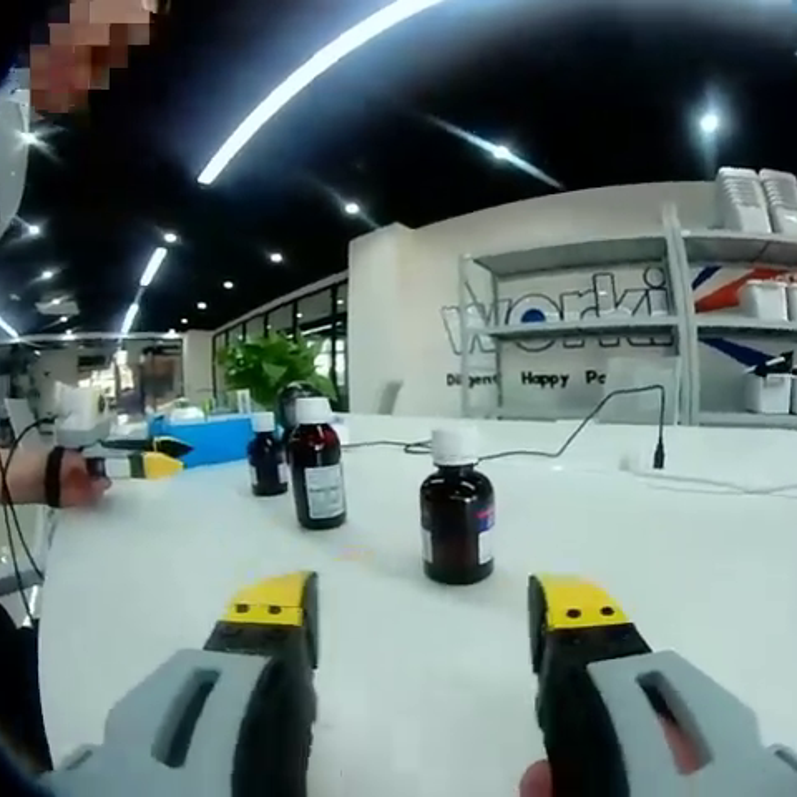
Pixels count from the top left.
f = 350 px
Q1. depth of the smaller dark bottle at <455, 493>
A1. approx. 20.0 cm

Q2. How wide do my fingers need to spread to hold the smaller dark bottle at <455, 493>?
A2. approx. 4.4 cm

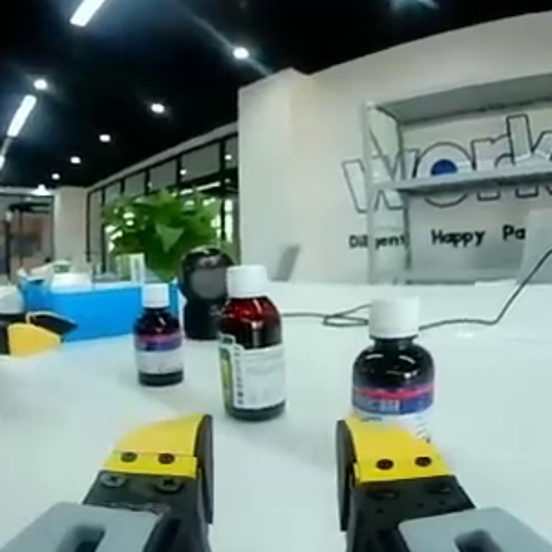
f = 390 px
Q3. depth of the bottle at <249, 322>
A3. approx. 26.7 cm

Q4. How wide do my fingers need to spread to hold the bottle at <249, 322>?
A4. approx. 4.3 cm

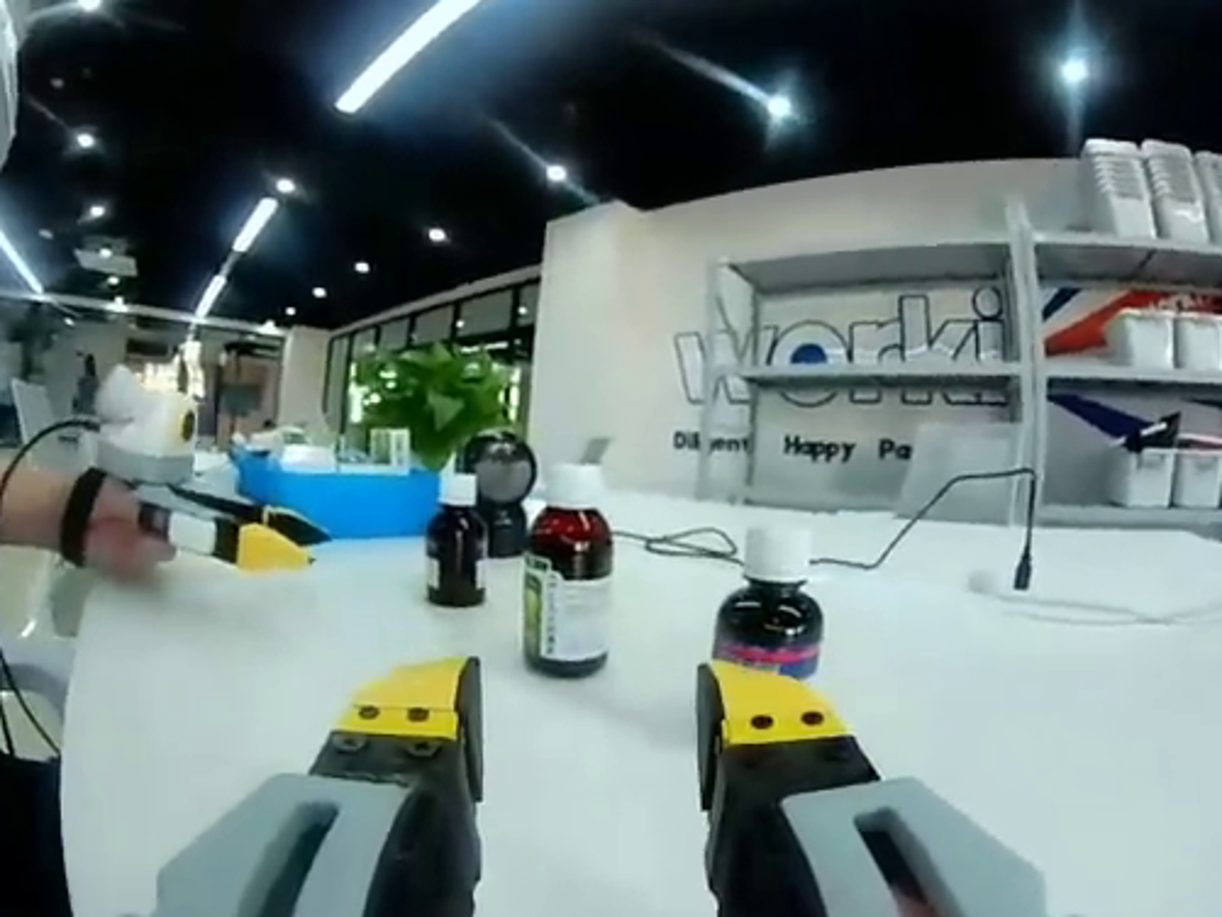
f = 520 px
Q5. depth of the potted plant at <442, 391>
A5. approx. 88.6 cm

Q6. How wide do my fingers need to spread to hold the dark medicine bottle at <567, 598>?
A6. approx. 4.5 cm

